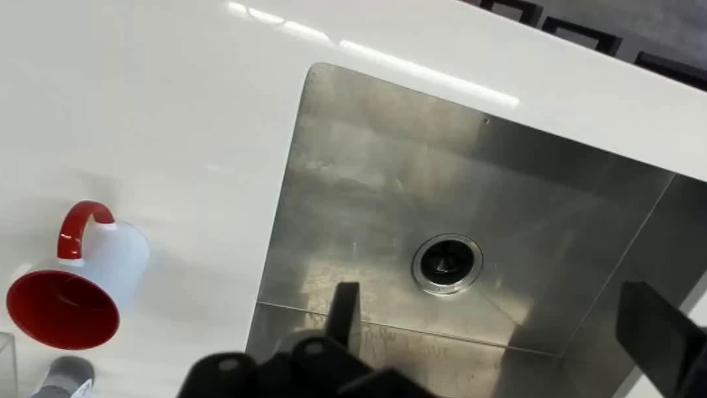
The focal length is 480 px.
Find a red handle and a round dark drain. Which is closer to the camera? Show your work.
Red handle: pixel (85, 208), depth ≈ 41.9 cm
Round dark drain: pixel (448, 257), depth ≈ 77.7 cm
Compare the depths: 41.9 < 77.7
Answer: red handle
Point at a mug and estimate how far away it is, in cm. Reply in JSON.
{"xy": [68, 300], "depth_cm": 45.8}
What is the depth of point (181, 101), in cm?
44.7
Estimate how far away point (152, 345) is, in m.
0.589
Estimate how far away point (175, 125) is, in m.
0.457
